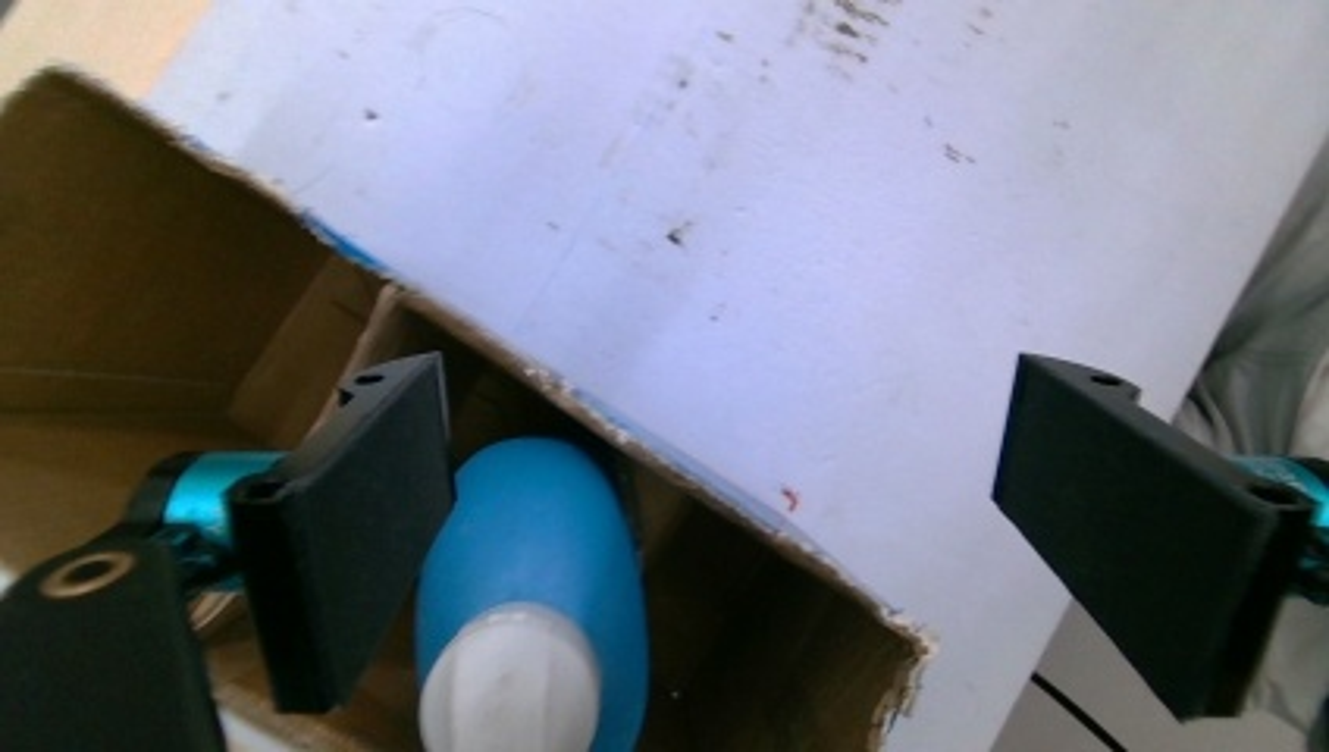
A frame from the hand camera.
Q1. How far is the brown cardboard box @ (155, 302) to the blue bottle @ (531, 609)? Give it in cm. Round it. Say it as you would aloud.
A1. twenty centimetres

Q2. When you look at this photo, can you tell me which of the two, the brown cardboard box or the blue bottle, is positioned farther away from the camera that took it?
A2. the brown cardboard box

